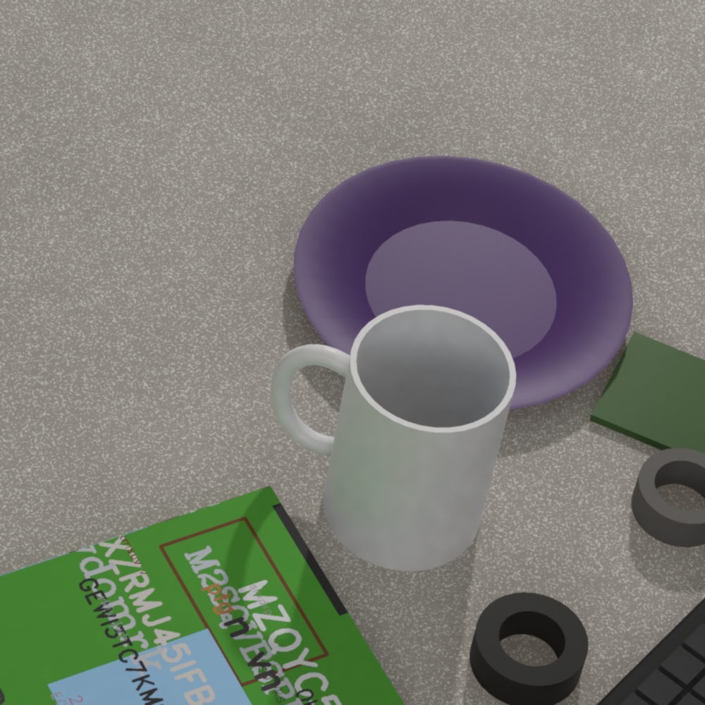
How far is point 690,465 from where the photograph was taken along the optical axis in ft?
5.018

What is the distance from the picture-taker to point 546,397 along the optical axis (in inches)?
61.01

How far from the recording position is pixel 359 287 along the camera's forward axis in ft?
5.232

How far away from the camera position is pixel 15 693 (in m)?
1.394

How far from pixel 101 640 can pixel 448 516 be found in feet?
0.577

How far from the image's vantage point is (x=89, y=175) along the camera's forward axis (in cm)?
163.1

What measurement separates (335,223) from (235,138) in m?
0.089

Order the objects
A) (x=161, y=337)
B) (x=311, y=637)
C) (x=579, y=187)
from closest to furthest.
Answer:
1. (x=311, y=637)
2. (x=161, y=337)
3. (x=579, y=187)

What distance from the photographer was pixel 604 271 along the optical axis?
1.616 metres

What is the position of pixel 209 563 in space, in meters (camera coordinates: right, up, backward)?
(-0.068, -0.101, -1.456)

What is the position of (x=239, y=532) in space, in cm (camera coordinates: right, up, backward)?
(-5.5, -8.7, -147.1)

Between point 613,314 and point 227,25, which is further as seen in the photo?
point 227,25

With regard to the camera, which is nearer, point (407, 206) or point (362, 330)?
point (362, 330)

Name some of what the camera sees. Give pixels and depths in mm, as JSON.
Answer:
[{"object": "mug", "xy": [395, 462], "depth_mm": 1425}]

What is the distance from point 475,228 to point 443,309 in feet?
0.618

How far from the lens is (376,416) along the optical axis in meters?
1.411

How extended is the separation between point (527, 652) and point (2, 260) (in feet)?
1.147

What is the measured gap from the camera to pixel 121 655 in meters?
1.415
